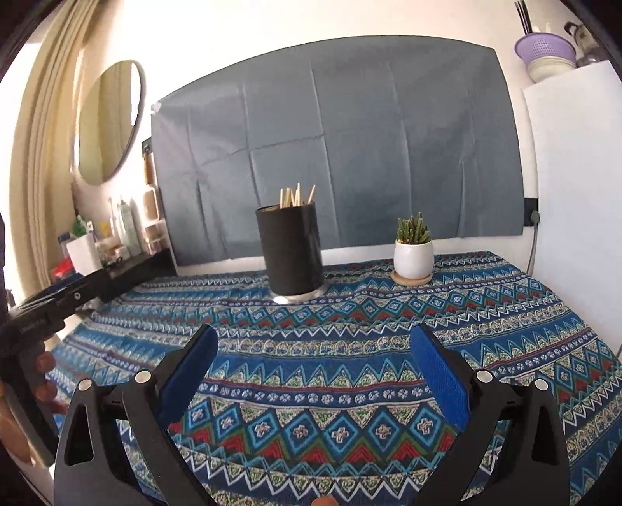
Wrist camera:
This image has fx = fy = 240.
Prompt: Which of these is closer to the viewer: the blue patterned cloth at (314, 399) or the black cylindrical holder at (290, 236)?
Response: blue patterned cloth

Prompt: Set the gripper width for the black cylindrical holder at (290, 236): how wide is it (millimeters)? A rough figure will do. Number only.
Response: 100

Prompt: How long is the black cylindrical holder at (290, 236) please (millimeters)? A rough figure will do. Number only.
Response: 151

